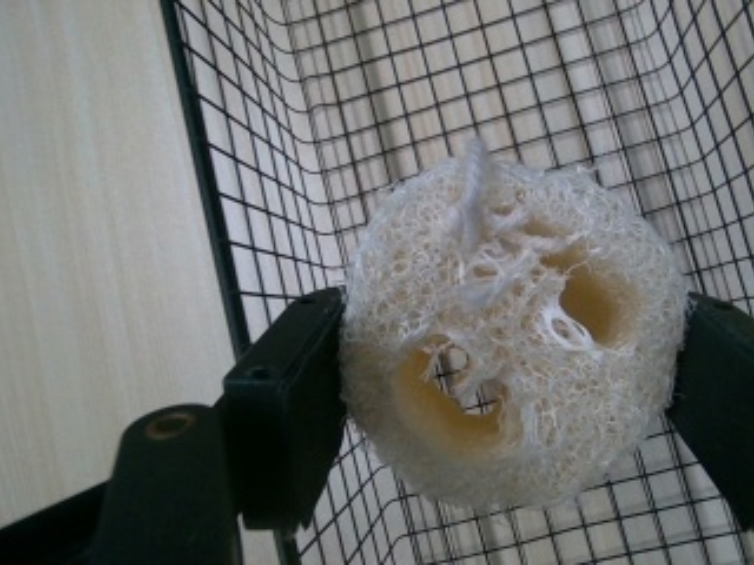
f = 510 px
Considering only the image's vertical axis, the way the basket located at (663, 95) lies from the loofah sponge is up.
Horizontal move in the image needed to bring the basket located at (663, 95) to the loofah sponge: left.
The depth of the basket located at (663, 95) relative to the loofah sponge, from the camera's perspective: farther.
